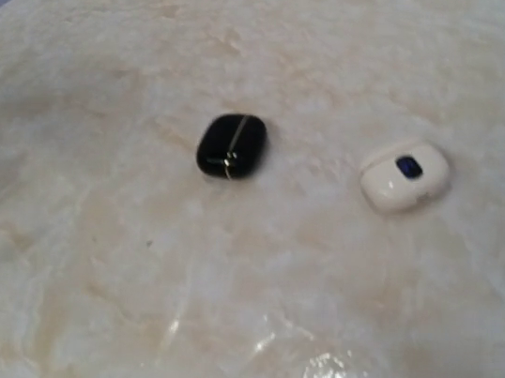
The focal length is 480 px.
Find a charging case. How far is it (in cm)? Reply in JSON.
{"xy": [405, 174], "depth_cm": 27.8}
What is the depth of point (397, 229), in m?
0.282
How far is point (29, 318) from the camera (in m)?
0.293
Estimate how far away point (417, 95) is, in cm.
35.1
